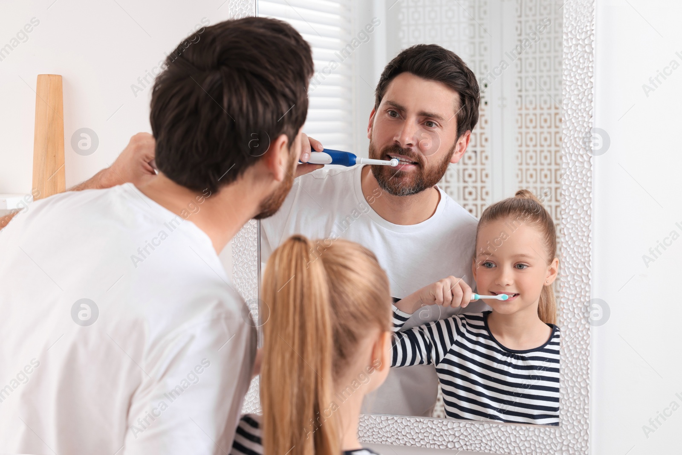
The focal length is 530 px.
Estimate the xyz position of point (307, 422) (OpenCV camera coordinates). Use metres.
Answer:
(-0.03, 0.19, 0.51)

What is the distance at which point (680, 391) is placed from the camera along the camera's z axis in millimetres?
772

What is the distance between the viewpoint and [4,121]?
3.49 feet

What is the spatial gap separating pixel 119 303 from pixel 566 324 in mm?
596

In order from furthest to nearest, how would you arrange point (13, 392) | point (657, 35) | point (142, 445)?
1. point (657, 35)
2. point (13, 392)
3. point (142, 445)

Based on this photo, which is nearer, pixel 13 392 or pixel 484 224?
pixel 13 392

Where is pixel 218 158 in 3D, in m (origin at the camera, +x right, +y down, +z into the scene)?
(-0.12, -0.07, 0.53)

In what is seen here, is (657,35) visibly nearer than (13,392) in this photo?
No

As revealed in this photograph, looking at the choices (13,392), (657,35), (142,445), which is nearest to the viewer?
(142,445)

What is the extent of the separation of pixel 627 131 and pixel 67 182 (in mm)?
1003

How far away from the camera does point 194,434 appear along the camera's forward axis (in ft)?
1.53

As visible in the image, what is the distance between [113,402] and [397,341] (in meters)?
0.44

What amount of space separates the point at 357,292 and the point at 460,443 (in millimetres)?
419

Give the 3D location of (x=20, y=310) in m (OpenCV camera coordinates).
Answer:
(-0.33, 0.08, 0.54)

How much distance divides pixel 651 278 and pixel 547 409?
0.80 ft

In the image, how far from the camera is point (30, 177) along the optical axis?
1.07m

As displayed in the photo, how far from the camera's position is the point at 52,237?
0.53m

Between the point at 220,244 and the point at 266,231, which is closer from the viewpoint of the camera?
the point at 220,244

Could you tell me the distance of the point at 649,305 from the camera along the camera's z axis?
772mm

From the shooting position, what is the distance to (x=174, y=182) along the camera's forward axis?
1.84ft

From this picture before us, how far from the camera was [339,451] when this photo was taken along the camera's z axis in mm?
524

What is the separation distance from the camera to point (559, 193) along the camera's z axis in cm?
75

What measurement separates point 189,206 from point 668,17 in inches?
27.6
